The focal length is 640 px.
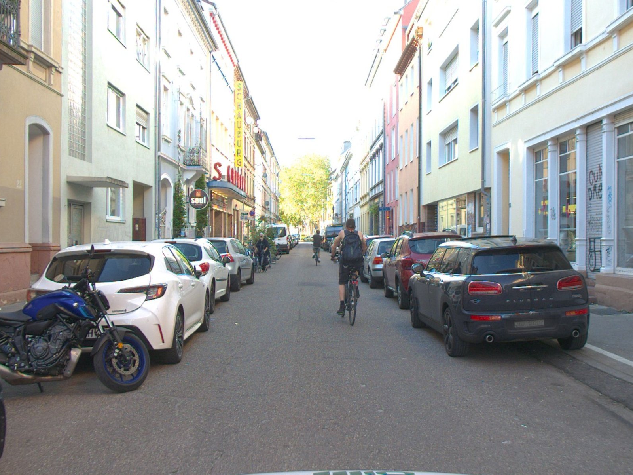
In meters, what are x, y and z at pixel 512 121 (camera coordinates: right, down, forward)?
(5.67, -3.20, 18.38)

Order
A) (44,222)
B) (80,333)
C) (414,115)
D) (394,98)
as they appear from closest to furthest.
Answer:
1. (80,333)
2. (44,222)
3. (414,115)
4. (394,98)

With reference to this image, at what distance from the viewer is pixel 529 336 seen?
25.1 feet

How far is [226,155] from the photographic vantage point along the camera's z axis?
47017mm

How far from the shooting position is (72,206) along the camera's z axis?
16993 mm

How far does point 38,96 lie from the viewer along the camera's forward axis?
46.9ft

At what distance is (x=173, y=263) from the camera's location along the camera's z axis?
805cm

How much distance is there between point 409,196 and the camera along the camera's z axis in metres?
35.5

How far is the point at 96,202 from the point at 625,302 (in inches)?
544

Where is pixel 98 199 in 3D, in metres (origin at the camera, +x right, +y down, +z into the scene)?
(-6.26, -1.03, 18.47)

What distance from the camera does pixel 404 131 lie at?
37.7m

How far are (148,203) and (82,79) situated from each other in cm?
807

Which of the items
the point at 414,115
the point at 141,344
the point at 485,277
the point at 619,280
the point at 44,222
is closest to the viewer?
the point at 141,344

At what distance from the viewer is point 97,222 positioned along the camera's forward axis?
1840 cm

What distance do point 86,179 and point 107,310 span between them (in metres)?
10.6

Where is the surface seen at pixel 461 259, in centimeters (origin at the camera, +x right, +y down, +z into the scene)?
(196, 29, 859)

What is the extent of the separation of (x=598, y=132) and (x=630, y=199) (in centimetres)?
163

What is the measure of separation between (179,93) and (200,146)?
20.8 ft

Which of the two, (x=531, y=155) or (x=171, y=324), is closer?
(x=171, y=324)

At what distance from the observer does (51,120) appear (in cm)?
1510

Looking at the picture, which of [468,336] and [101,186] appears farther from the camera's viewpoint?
[101,186]

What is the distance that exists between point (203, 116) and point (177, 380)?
104 ft

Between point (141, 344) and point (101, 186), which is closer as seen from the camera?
point (141, 344)
